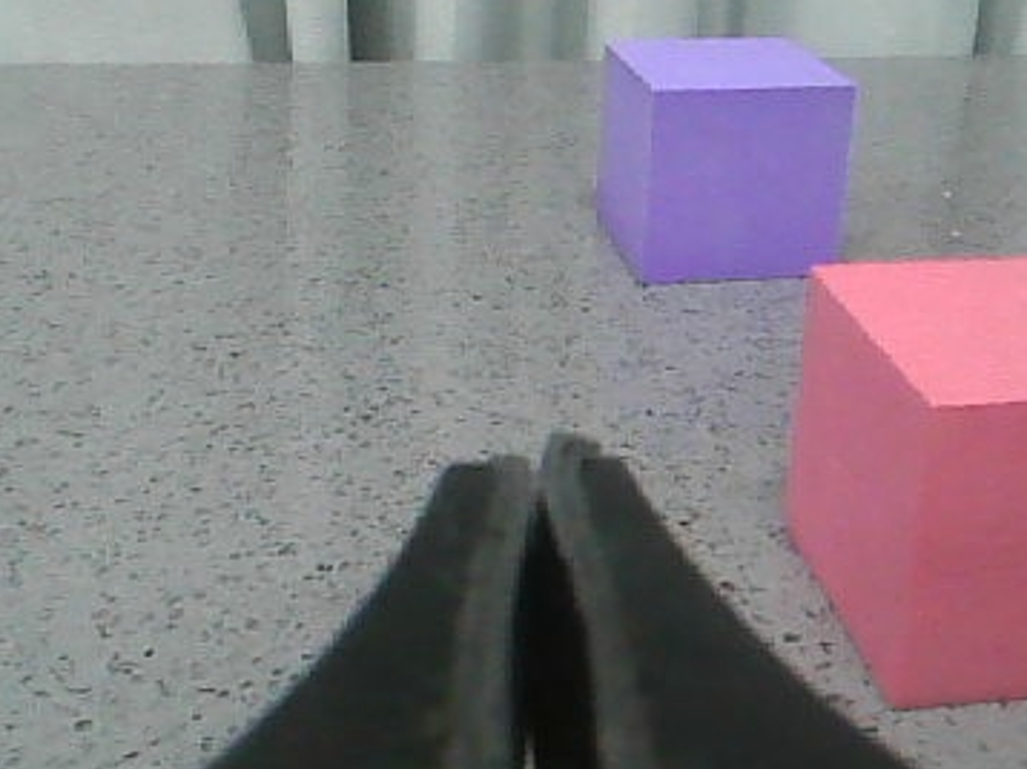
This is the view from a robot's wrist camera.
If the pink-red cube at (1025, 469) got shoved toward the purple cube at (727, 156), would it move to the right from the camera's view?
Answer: No.
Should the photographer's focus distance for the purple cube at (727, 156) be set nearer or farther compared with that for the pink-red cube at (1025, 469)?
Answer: Farther.
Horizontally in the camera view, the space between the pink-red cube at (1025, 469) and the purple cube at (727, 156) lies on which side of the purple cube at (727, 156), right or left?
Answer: Right.
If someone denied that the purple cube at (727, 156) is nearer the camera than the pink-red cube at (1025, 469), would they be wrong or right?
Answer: Right.
